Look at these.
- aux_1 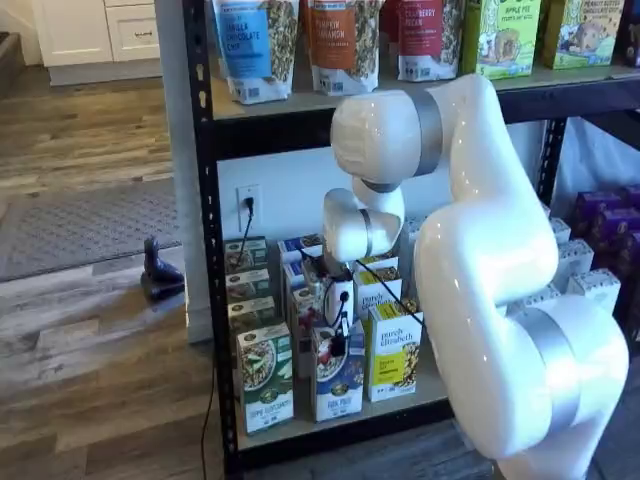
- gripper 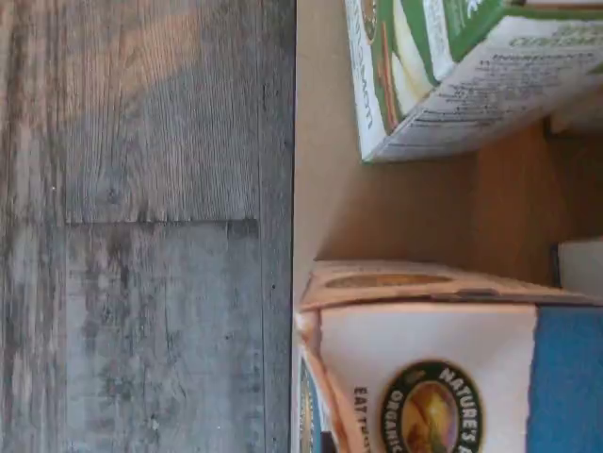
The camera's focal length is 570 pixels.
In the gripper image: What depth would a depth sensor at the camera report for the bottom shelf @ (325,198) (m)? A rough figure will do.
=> 0.31 m
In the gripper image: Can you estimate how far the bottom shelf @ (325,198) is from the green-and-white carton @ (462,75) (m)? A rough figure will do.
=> 0.17 m
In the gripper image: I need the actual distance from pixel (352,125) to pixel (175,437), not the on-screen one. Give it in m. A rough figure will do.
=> 0.24 m
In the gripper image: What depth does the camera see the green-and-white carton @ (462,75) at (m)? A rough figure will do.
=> 0.15 m
